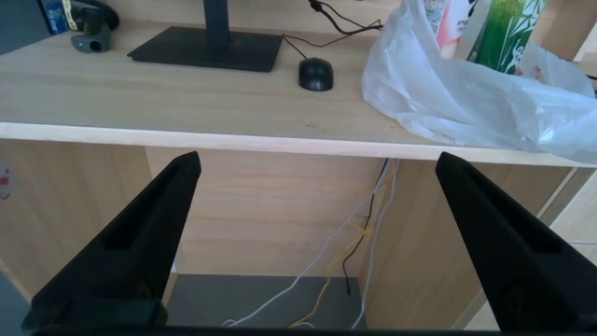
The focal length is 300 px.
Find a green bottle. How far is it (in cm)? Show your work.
Location: (513, 17)
Edges: (486, 21), (528, 38)
Apparent span = √((528 - 486)² + (38 - 21)²) = 45 px
Real span ≈ 5.6 cm
Depth = focal length · real span / apparent span = 300 · 5.6 / 45 = 37.3 cm
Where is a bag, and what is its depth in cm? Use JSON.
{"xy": [467, 105], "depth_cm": 31.0}
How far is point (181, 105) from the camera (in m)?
0.359
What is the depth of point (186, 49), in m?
0.510
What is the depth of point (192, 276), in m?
1.225
